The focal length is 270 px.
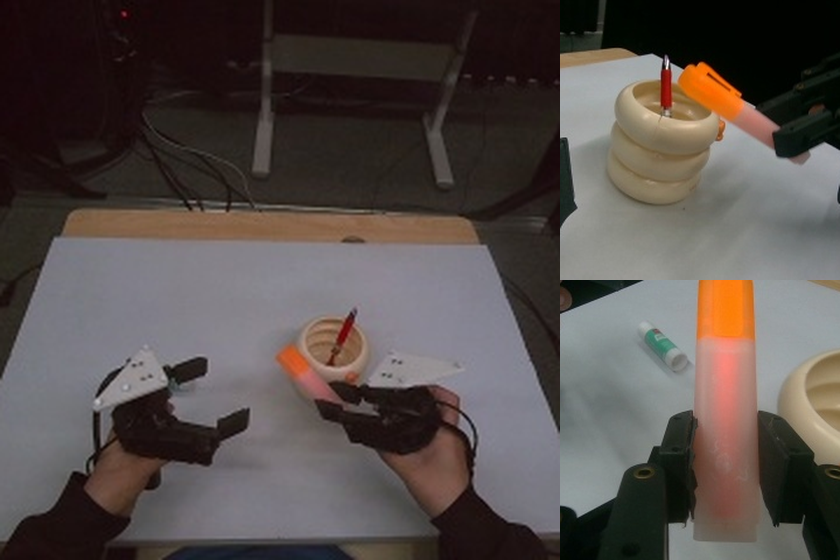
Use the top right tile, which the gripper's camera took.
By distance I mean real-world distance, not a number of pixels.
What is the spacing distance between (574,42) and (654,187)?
7.814 feet

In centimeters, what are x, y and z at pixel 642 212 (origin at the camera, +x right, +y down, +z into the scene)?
(-5.7, 7.1, 26.5)

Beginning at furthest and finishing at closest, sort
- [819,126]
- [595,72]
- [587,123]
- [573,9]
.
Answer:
1. [573,9]
2. [595,72]
3. [587,123]
4. [819,126]

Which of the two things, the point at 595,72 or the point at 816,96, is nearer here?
the point at 816,96

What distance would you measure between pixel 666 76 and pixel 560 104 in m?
0.186

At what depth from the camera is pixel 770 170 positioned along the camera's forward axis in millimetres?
398

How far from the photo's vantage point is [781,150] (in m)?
0.189

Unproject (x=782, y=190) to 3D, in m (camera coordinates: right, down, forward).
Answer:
(0.107, 0.067, 0.368)

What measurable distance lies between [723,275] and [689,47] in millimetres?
1191

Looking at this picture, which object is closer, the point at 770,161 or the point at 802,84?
the point at 802,84

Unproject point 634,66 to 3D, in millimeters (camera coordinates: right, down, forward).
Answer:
(-137, -155, 566)

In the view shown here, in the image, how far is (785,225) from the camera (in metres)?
0.316

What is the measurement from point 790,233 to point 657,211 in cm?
14.8

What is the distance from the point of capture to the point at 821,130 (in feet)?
0.612

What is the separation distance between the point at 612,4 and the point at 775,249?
155.3 cm

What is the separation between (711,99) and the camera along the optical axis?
0.162m

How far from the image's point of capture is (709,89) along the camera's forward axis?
0.524 feet

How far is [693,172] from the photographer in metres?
0.265

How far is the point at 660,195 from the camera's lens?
10.44 inches

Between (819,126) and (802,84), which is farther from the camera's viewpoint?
(802,84)

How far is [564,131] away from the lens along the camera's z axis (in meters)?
0.325

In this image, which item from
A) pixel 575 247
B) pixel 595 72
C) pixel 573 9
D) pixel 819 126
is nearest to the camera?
pixel 819 126

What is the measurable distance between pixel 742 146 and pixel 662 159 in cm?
21.0
